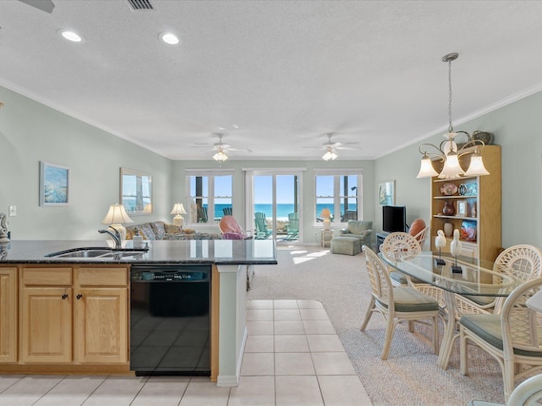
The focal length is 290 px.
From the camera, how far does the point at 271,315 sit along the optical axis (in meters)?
3.40

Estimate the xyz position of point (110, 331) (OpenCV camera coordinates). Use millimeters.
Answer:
(-1200, 959, 2143)

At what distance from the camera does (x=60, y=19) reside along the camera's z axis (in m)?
2.08

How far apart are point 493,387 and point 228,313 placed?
1.99 meters

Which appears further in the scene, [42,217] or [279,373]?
[42,217]

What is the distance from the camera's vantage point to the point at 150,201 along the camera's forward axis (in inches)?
269

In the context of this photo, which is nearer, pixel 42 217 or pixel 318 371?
pixel 318 371

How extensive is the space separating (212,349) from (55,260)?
4.36 feet

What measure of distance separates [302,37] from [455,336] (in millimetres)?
2664

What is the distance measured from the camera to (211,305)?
7.02 feet

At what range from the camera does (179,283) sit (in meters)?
2.14

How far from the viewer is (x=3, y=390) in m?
2.05

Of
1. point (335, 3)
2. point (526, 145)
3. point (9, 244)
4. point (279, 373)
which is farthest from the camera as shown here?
point (526, 145)

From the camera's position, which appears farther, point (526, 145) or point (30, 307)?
point (526, 145)

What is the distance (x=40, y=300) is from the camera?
7.01 ft

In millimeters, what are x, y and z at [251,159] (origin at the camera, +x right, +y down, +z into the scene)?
(-551, -1271, 8324)

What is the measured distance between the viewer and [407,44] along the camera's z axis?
7.76ft

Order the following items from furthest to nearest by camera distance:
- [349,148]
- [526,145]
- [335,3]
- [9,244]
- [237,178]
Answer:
[237,178], [349,148], [526,145], [9,244], [335,3]

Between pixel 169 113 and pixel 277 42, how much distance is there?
243cm

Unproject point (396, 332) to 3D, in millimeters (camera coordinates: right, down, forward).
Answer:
(1313, 1353, 2983)

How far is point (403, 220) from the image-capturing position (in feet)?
20.3

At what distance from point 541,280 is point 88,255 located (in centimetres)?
335

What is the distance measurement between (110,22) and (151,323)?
2243mm
